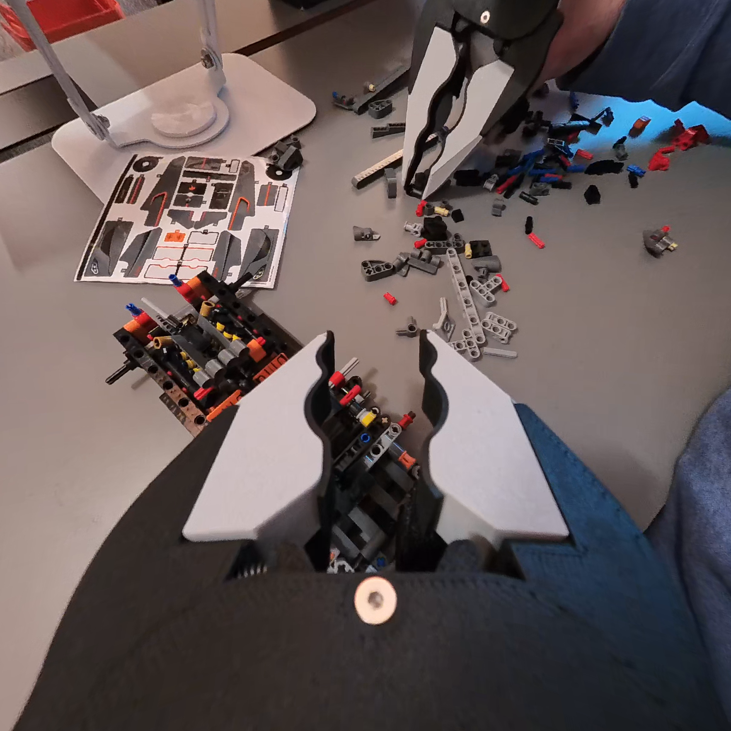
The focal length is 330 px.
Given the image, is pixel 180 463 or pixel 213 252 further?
pixel 213 252

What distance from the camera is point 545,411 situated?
0.720 ft

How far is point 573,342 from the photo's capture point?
239mm

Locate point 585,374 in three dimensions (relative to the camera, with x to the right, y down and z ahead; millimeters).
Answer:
(156, 7, 229)

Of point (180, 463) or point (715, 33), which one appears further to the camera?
point (715, 33)

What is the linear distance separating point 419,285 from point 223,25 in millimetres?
452

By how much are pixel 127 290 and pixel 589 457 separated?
35.6 cm

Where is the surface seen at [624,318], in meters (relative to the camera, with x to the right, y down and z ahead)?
(0.197, -0.035, 0.245)

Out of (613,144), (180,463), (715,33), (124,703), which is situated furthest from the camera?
(613,144)

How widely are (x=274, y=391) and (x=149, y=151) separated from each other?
36.1cm

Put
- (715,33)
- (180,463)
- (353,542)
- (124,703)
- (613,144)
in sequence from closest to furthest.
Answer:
(124,703), (180,463), (353,542), (715,33), (613,144)

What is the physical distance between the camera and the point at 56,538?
201mm

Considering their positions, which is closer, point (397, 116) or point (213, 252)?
point (213, 252)

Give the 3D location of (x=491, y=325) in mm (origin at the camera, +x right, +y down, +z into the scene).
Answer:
(92, -29, 239)

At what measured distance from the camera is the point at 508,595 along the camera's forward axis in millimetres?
48

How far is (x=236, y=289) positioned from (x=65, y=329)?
13.1 cm

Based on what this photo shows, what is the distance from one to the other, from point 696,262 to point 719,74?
5.87 inches

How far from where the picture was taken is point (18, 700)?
17.2 cm

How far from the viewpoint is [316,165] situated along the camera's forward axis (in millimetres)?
323

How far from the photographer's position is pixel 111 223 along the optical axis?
29.5cm

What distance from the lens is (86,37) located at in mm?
424

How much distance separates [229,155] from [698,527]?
0.45m

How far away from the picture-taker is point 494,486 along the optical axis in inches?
2.71
